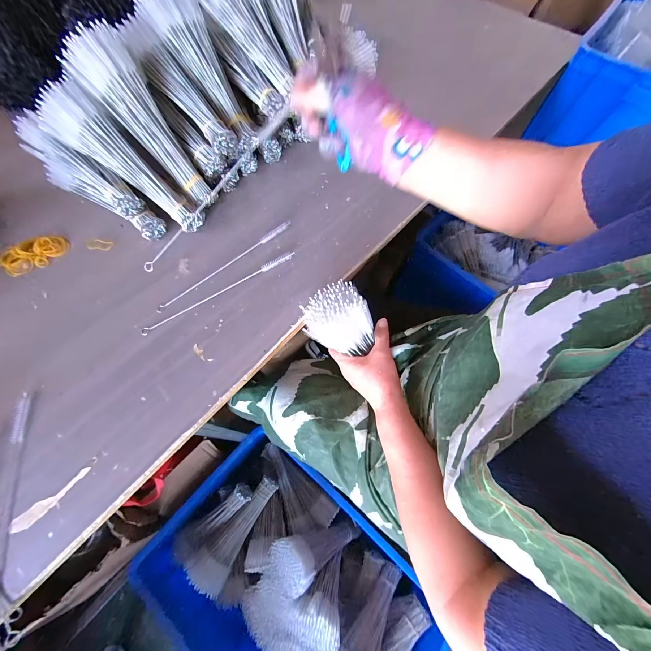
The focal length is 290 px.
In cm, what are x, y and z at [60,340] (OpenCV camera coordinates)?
(-34.1, 1.9, 36.9)

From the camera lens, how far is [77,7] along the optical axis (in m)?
0.496

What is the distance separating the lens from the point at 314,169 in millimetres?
506

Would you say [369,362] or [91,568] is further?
[91,568]

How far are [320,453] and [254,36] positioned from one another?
0.651 meters

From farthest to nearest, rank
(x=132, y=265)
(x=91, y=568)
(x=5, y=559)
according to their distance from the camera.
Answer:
(x=91, y=568) > (x=132, y=265) > (x=5, y=559)

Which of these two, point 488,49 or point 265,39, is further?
point 488,49

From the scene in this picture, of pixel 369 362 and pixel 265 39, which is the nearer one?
pixel 369 362

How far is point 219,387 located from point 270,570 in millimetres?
508

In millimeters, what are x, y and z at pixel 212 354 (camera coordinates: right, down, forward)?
(-147, 37, 372)

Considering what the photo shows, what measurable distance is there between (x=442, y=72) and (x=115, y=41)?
878mm

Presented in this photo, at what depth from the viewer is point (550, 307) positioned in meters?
0.204

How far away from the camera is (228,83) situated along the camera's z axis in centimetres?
46.7

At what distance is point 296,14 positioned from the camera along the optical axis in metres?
0.488

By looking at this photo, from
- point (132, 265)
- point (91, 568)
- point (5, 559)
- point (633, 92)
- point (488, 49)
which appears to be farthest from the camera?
point (488, 49)

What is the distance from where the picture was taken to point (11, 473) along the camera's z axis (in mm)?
304

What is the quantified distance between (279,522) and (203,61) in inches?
36.52

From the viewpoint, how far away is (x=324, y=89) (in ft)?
0.852

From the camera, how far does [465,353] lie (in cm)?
27.7

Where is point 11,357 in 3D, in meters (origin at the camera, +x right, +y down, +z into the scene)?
(-0.395, 0.040, 0.360)

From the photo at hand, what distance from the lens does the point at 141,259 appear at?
0.422 meters

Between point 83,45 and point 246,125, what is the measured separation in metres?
0.208

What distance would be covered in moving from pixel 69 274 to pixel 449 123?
1135mm
